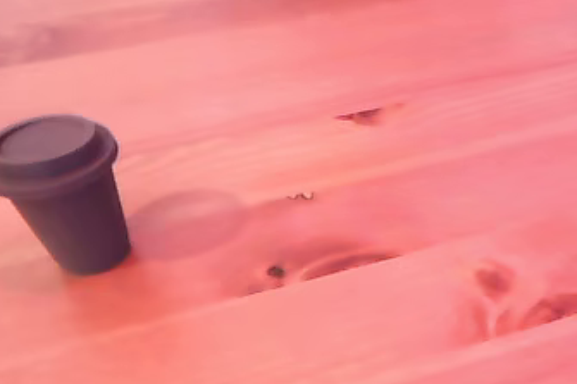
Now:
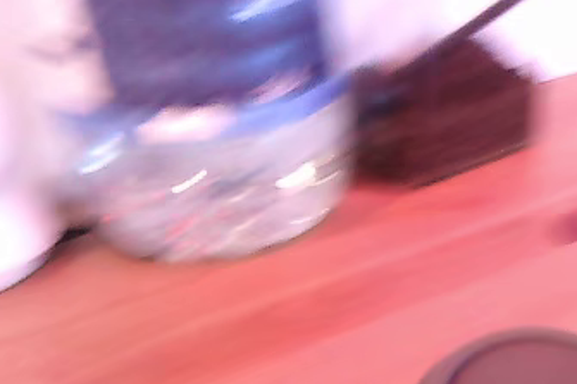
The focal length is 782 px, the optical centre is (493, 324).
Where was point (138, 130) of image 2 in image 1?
out of view
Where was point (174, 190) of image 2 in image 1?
out of view
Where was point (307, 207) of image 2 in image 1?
out of view
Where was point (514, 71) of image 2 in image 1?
out of view
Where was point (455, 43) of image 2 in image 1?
out of view
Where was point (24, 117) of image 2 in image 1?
out of view
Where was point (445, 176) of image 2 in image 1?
out of view
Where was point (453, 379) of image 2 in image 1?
moved
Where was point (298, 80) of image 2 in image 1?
out of view
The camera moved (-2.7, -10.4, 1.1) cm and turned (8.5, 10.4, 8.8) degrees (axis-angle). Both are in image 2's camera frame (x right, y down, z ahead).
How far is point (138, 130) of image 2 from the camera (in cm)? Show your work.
In image 1: out of view, so can't triangulate
Depth ≈ 39.2 cm
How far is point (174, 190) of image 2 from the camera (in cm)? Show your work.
In image 1: out of view, so can't triangulate
Depth ≈ 41.3 cm
